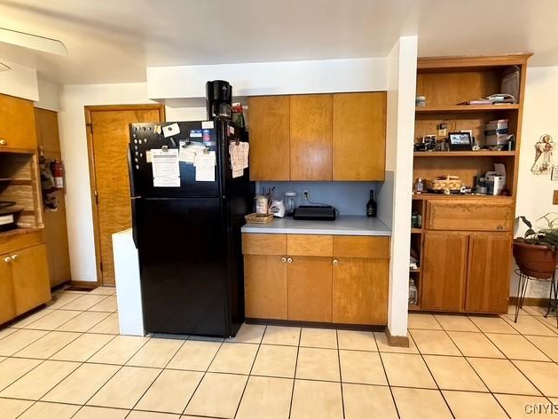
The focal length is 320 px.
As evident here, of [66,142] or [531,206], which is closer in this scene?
[531,206]

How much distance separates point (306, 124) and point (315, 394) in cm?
204

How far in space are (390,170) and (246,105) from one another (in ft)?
4.89

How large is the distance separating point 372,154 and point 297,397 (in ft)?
6.29

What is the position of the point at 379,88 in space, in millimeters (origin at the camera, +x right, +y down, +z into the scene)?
(827, -999, 2681)

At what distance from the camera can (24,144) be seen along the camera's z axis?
290 cm

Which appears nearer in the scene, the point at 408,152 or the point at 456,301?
the point at 408,152

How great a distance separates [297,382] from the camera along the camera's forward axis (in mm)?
2072

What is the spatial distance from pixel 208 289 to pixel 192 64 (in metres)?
1.92

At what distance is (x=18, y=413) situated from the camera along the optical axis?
1.83 metres

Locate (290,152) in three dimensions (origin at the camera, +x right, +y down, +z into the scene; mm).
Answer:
(101, -504, 2862)

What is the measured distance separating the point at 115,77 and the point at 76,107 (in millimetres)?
725

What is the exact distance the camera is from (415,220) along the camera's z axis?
2.93 m

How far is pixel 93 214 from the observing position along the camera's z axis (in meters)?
3.68

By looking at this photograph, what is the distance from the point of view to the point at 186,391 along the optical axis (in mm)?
2001

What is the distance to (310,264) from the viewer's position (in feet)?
8.77

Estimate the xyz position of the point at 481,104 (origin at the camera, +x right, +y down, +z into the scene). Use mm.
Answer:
(1709, -888, 2747)

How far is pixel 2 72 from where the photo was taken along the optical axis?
2.69m

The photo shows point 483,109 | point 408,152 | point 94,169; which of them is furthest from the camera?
point 94,169

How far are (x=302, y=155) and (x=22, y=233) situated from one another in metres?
2.61

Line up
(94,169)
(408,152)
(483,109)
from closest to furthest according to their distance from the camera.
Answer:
1. (408,152)
2. (483,109)
3. (94,169)

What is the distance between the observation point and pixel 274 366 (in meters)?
2.24

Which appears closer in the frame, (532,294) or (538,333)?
(538,333)
